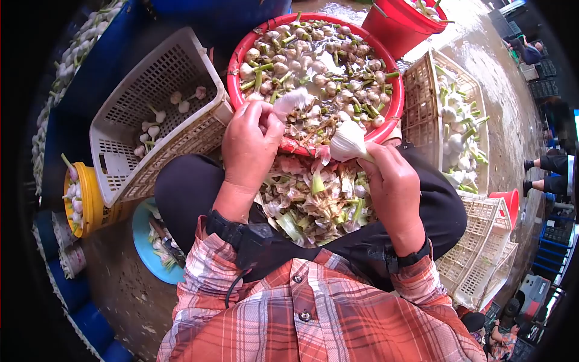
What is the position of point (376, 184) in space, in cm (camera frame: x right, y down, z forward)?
(10.0, 0.2, 25.0)

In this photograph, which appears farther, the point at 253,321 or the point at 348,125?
the point at 348,125

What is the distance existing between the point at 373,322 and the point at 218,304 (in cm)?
20.8

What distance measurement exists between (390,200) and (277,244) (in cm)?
24.6

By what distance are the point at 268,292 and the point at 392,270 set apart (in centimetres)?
18.9

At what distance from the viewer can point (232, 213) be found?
0.222m

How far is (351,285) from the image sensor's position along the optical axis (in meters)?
0.222

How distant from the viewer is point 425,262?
0.713 ft

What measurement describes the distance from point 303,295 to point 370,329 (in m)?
0.096

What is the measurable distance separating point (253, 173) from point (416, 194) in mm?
220

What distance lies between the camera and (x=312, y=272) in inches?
10.55

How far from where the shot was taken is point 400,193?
0.214 meters

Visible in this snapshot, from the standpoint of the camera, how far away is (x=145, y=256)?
53.1cm

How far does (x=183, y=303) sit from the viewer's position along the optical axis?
0.588 feet

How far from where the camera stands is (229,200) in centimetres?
22.3

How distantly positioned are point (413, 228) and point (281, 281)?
21.6 centimetres

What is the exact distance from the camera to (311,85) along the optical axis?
538 mm

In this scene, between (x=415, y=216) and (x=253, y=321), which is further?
(x=415, y=216)

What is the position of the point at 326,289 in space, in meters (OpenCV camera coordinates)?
(0.030, 0.147, 0.227)

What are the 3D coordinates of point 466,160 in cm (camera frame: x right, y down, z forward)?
(53.8, -7.7, 44.2)
